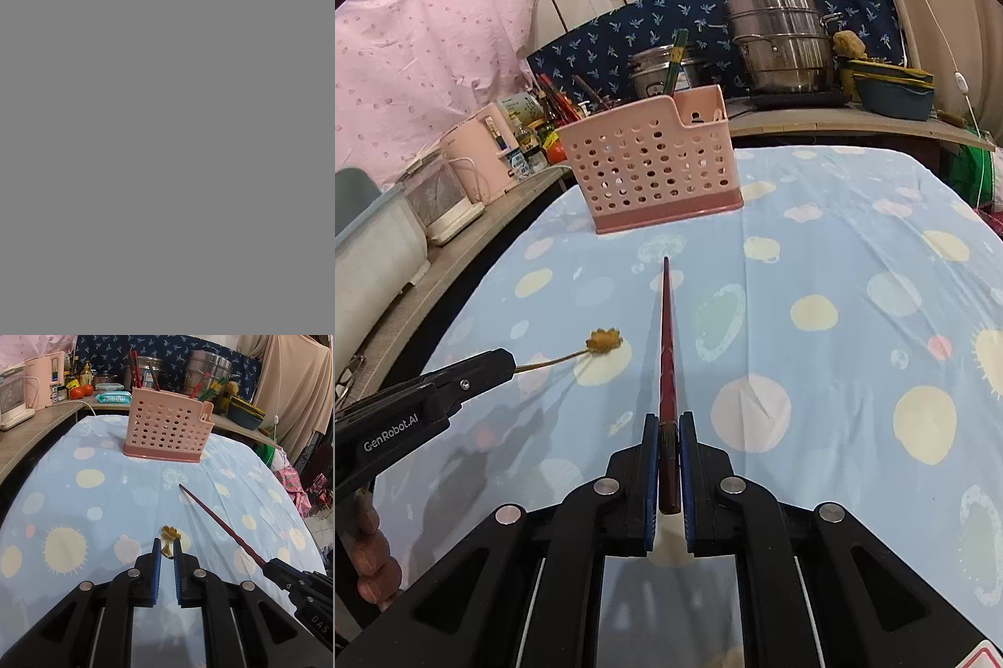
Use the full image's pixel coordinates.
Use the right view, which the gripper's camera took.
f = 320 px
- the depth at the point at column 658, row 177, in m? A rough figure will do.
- about 0.32 m
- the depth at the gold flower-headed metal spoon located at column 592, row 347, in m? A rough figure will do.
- about 0.24 m
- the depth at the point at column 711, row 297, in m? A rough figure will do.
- about 0.24 m
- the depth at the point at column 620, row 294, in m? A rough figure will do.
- about 0.28 m
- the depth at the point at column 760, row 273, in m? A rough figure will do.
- about 0.25 m
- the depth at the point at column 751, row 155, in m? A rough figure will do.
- about 0.46 m
